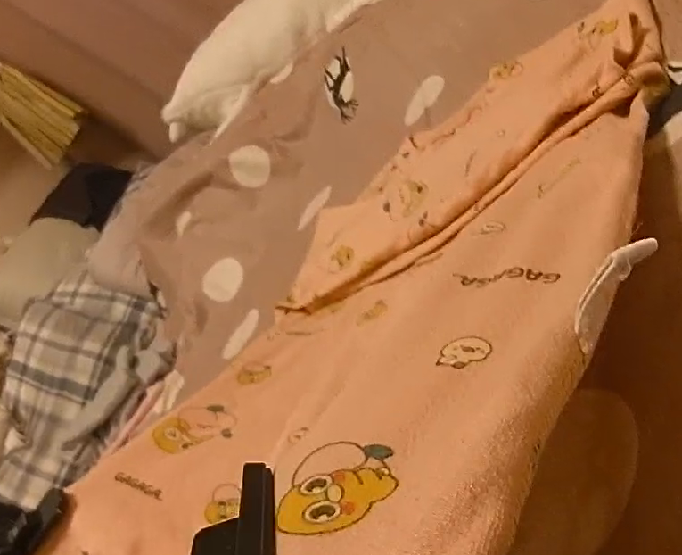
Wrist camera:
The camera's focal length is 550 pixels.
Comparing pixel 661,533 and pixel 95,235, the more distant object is pixel 95,235.
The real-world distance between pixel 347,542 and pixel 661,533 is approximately 4 inches.
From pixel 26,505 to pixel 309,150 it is 33 inches.
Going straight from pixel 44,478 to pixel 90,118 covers 53 inches.
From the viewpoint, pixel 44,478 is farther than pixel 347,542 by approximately 32 inches.
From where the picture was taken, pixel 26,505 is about 34 inches away.
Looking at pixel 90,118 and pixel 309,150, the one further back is pixel 90,118.
